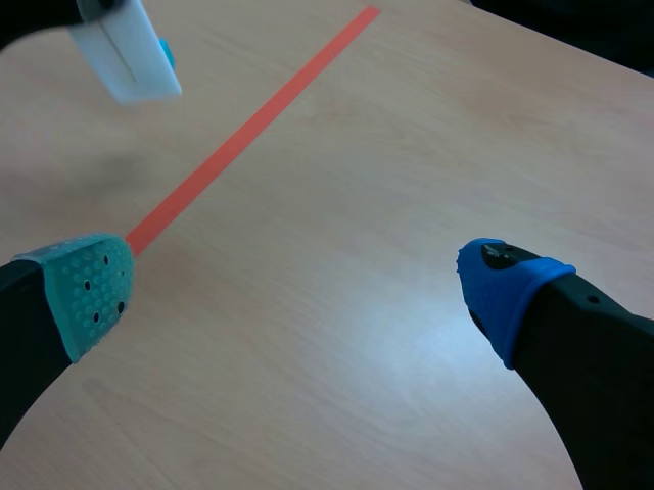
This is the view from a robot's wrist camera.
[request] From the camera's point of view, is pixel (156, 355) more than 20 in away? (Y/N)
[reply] N.
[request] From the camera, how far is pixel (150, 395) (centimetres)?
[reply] Roughly 27 cm.
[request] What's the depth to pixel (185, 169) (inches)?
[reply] The depth is 14 in.
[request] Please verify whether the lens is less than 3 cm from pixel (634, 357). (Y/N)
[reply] N.
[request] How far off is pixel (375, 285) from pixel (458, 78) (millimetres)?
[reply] Roughly 299 mm.
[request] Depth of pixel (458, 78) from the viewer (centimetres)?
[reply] That's 48 cm.
